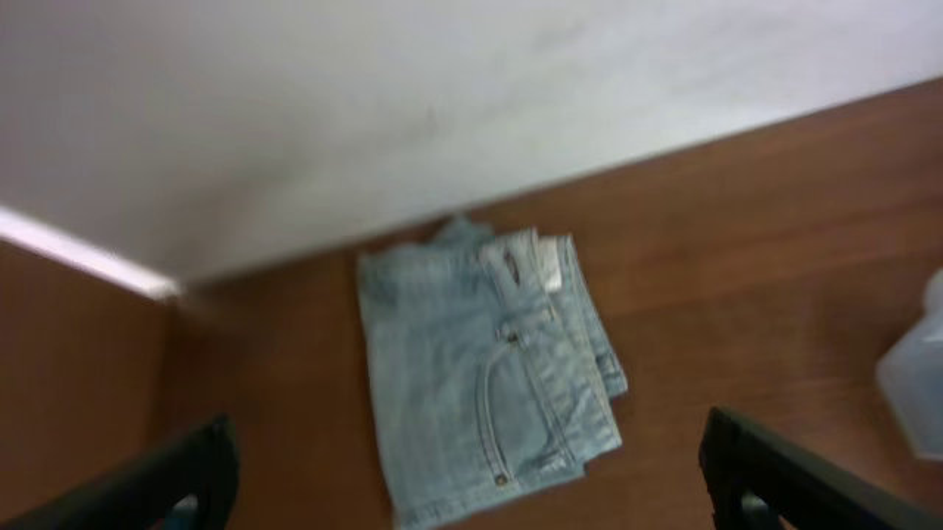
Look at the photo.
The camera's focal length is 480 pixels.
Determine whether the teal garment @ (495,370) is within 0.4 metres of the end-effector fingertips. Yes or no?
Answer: Yes
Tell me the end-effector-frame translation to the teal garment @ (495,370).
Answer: 0.020 metres to the right; 0.186 metres down; 0.255 metres forward
